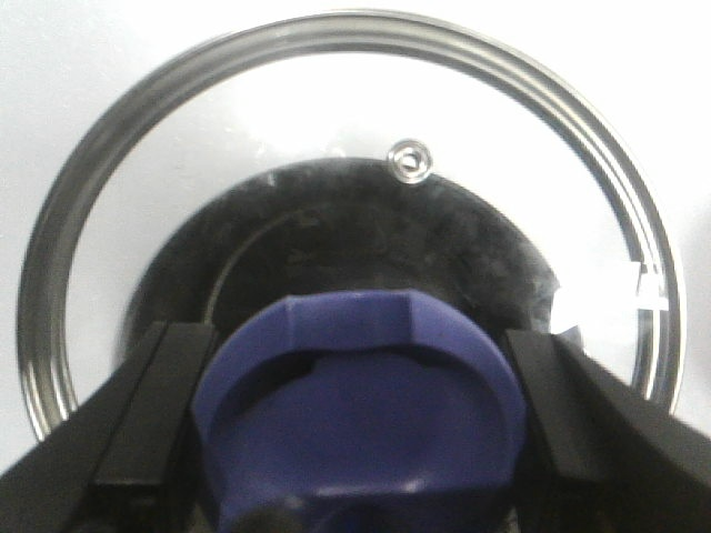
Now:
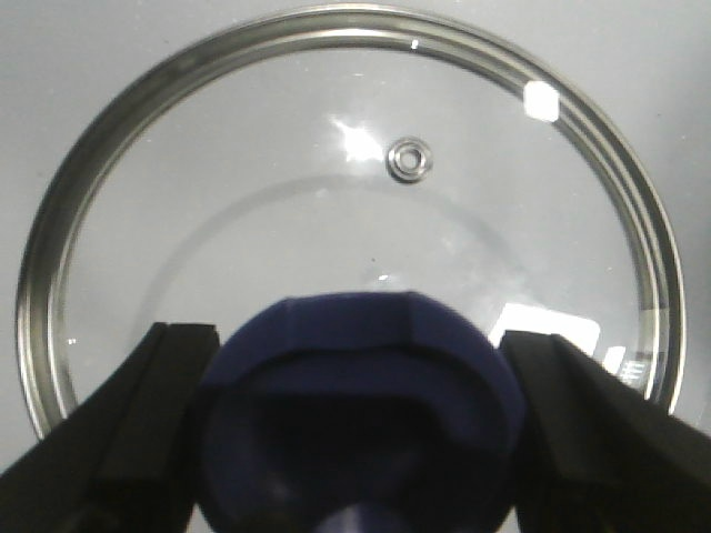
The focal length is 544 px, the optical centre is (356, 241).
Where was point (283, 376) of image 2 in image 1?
moved
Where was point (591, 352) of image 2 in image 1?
hidden
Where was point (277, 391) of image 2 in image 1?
moved
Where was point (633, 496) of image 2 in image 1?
on the gripper
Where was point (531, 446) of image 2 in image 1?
on the gripper
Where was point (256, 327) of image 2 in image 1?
on the gripper
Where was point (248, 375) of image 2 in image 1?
on the gripper
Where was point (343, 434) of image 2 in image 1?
moved
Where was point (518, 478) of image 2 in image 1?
on the gripper
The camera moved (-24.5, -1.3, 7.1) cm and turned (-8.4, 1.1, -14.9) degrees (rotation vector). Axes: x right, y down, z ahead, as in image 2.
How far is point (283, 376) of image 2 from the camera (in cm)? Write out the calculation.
Same point in image 1: it moved, so can't triangulate
Depth: about 8.0 cm
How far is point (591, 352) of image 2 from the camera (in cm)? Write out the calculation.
Same point in image 1: hidden, so can't triangulate
Depth: about 21.8 cm
